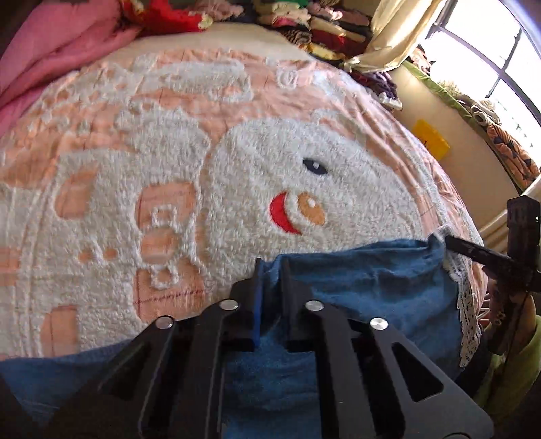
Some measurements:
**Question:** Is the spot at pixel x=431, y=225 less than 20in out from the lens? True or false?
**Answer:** True

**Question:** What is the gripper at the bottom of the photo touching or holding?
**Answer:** Dark blue fabric

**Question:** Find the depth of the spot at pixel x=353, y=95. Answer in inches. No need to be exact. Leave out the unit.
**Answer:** 17

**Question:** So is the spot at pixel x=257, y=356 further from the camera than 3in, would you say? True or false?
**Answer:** True

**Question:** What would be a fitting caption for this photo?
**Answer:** A robot gripper handles a dark blue cloth on a patterned bed while a second gripper reaches in from the right.

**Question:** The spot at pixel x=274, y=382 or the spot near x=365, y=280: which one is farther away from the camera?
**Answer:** spot near x=365, y=280

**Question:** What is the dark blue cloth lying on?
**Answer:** The dark blue cloth is lying on a patterned bedspread.

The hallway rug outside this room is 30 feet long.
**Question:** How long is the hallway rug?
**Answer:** 30 feet

